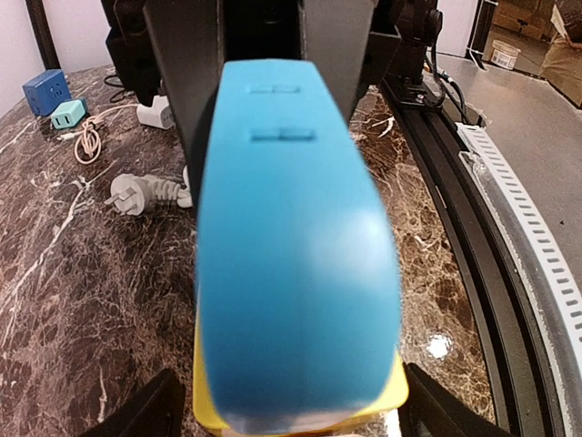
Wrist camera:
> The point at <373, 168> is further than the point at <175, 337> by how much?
10.7 cm
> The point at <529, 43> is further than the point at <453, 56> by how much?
306.0 cm
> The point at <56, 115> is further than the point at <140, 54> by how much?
25.2 cm
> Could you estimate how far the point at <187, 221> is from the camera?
23.8 cm
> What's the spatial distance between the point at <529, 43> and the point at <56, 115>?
636.2 cm
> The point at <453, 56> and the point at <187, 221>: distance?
66.6 cm
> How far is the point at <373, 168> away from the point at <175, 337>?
22.0 cm
